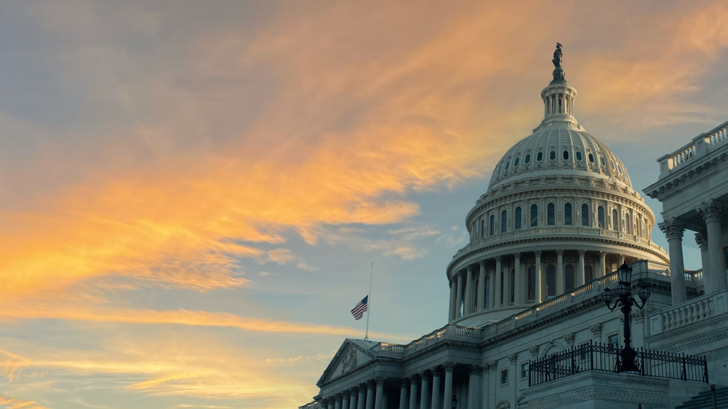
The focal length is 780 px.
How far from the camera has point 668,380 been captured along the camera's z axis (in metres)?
25.6

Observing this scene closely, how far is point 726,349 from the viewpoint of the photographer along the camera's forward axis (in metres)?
26.5

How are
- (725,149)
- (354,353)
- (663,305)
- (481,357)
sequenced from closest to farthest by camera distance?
(725,149)
(663,305)
(481,357)
(354,353)

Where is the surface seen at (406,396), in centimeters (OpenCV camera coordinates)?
(386, 1740, 7019)

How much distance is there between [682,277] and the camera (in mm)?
33656

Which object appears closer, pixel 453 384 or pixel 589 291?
pixel 589 291

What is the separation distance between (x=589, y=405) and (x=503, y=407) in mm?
35422

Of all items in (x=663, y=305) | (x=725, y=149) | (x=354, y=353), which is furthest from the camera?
(x=354, y=353)

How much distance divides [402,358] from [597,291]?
24246mm

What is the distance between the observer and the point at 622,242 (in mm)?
79125

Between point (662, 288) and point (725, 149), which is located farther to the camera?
point (662, 288)

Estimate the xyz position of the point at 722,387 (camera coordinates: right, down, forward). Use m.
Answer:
(11.77, 6.02, 25.42)

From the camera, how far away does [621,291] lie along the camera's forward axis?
2392cm

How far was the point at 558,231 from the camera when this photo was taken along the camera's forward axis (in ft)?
262

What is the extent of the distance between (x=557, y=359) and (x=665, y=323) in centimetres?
643

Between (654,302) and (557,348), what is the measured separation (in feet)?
28.6

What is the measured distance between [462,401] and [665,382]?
3995cm

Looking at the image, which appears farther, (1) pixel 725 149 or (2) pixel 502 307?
(2) pixel 502 307

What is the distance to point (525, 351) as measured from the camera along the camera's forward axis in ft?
187

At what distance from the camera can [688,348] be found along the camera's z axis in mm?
28469

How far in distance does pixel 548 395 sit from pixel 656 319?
7228mm

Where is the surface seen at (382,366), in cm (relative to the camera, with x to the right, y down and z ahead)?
(162, 1450, 6944)

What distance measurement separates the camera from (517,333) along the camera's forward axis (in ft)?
190
